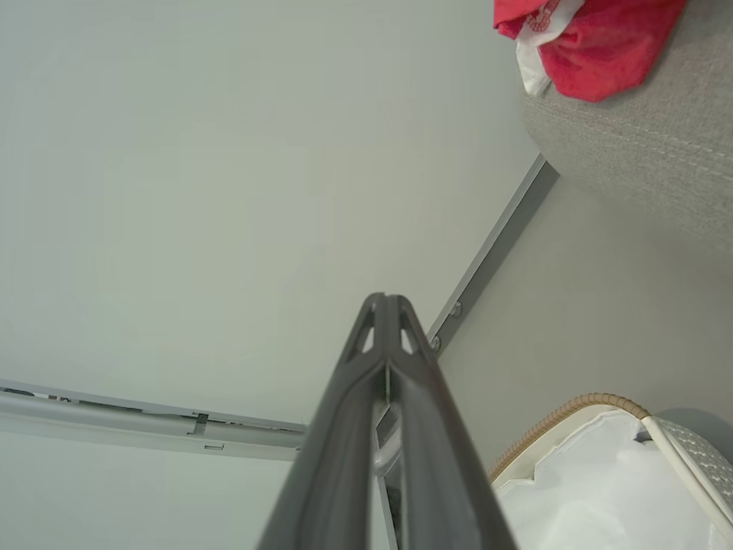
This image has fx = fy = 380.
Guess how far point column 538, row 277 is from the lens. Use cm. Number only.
68.4
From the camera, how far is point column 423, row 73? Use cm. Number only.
56.2
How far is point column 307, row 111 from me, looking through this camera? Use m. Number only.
0.570
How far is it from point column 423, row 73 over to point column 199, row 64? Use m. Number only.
0.323
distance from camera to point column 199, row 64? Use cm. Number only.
51.7
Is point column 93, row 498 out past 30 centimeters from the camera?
Yes.
